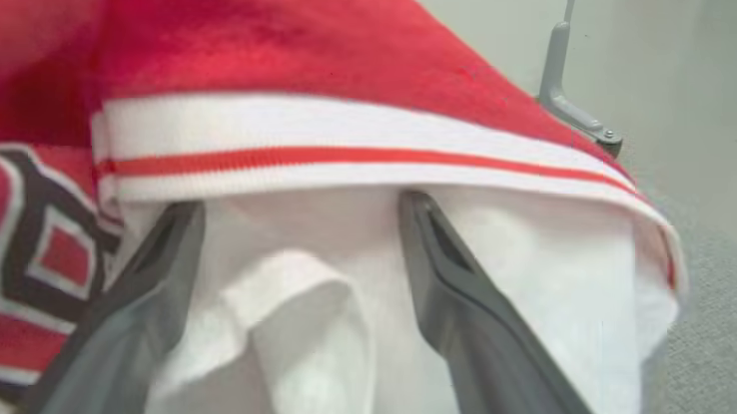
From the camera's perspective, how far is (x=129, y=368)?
6.7 centimetres

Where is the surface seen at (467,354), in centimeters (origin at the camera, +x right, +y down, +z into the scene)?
(1.4, 2.2, 7.8)

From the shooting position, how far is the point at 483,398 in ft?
0.237

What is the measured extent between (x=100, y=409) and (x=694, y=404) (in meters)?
0.264

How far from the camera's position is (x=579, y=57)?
1.589 metres

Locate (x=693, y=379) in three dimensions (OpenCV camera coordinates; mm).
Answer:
(148, 79, 256)

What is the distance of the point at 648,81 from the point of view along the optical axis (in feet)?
4.785

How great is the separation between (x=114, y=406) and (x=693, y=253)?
1.121 ft

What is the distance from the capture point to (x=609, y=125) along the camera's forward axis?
1.246 m

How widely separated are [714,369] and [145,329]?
0.277 m

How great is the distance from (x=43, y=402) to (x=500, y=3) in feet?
3.420

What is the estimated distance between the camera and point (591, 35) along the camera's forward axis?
1751mm

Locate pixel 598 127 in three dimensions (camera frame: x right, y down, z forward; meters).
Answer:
(0.468, -0.167, 1.090)

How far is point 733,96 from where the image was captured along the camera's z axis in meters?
1.385

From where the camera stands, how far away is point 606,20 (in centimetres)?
188.7

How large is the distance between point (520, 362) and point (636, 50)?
1.846 metres

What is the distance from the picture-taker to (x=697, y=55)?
161.3cm
